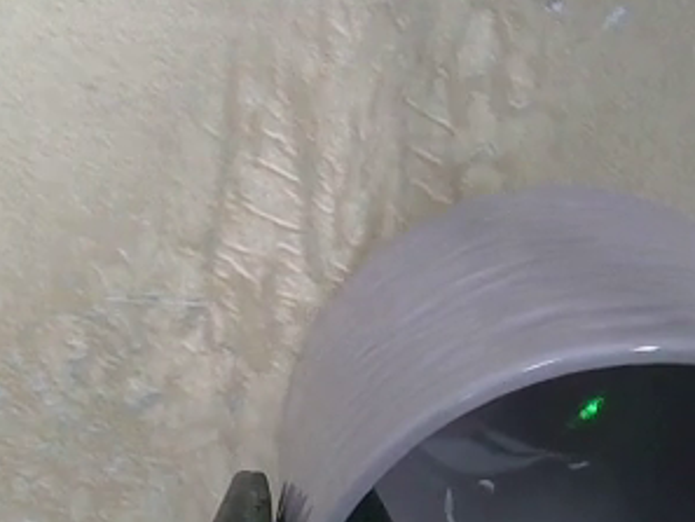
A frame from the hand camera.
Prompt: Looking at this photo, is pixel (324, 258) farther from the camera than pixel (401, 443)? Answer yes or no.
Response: yes

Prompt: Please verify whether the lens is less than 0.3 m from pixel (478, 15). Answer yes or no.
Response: yes

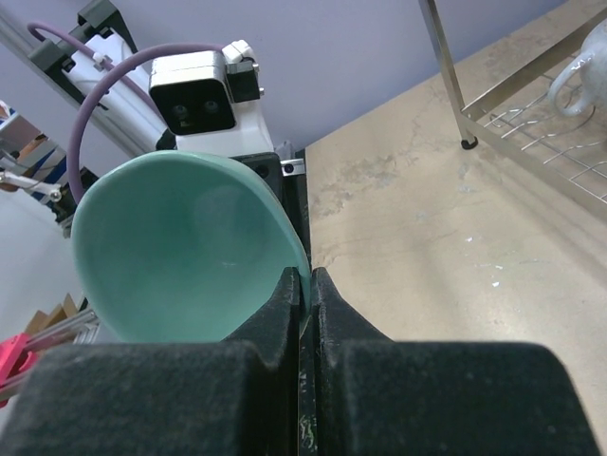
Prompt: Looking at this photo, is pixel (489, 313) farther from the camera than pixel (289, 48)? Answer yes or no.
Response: no

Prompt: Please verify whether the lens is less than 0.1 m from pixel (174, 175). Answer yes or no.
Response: no

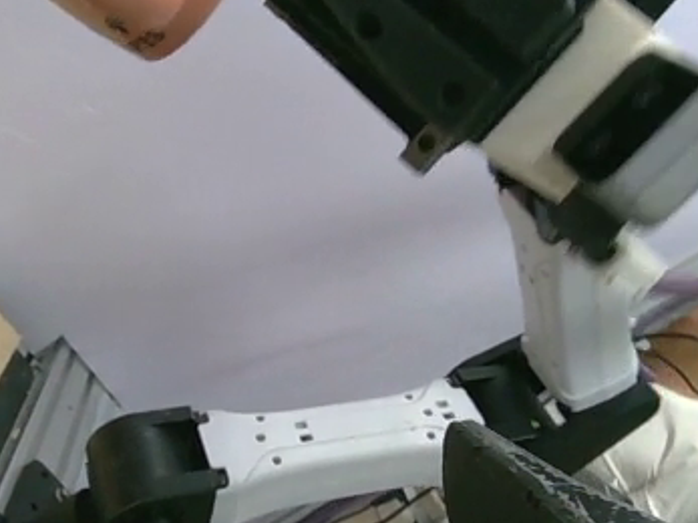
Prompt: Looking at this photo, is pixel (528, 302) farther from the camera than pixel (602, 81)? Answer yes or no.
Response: yes

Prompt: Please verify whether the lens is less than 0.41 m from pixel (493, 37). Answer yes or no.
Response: yes

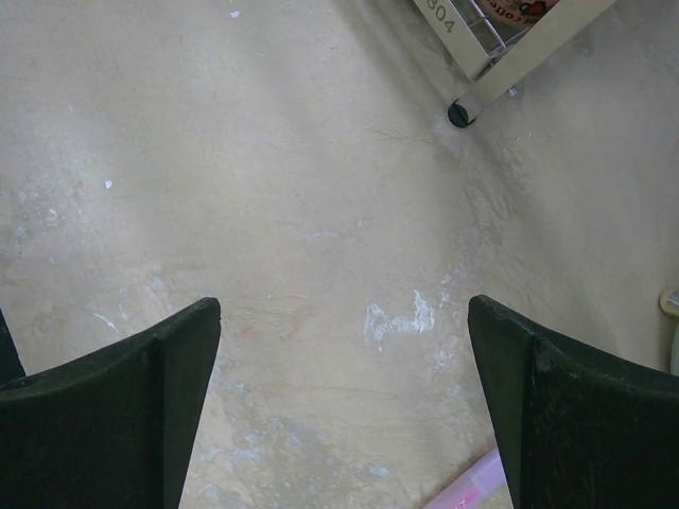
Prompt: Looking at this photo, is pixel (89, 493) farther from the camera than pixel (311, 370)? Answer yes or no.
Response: no

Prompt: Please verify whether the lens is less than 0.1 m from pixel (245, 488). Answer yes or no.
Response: no

